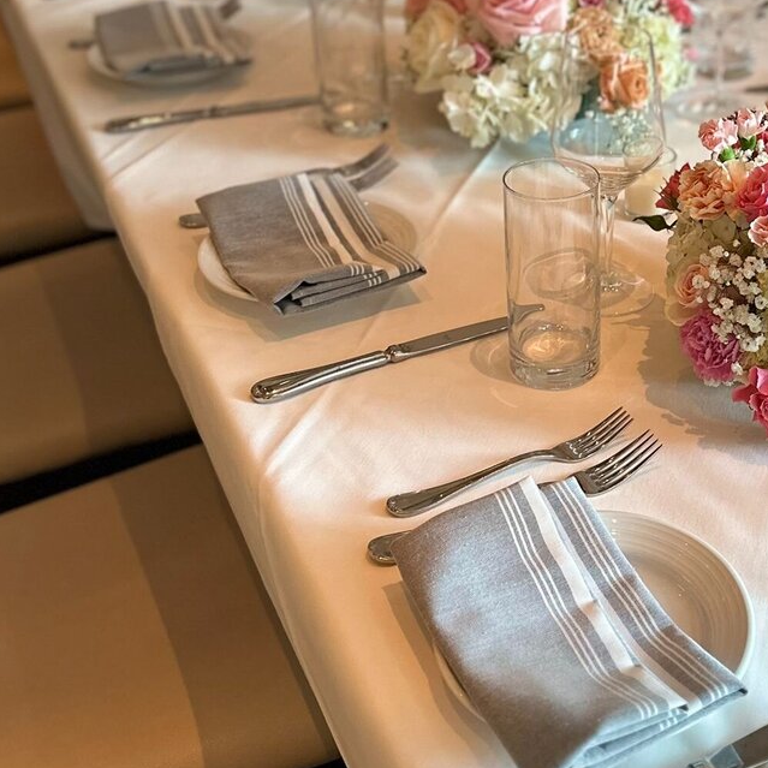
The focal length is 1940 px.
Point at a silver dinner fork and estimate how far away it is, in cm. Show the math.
Position in the image: (585, 480)
Edge pixels: (370, 552), (659, 452)
Size in pixels = √((659 - 370)² + (552 - 452)²) = 306 px
Physical size ≈ 17.5 cm
Depth = focal length · physical size / size in pixels = 1940 · 17.5 / 306 = 110.9 cm
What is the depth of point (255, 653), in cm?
130.6
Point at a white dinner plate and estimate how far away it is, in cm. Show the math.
Position in the image: (678, 590)
Edge pixels: (439, 656), (743, 590)
Size in pixels = √((743 - 439)² + (656 - 590)²) = 311 px
Physical size ≈ 16.7 cm
Depth = focal length · physical size / size in pixels = 1940 · 16.7 / 311 = 104.2 cm
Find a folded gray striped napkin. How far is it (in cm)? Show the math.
Position in the image: (554, 631)
Edge pixels: (439, 512), (655, 739)
Size in pixels = √((655 - 439)² + (739 - 512)²) = 313 px
Physical size ≈ 15.7 cm
Depth = focal length · physical size / size in pixels = 1940 · 15.7 / 313 = 97.3 cm
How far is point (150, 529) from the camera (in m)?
1.42
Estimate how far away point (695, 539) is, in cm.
105.0
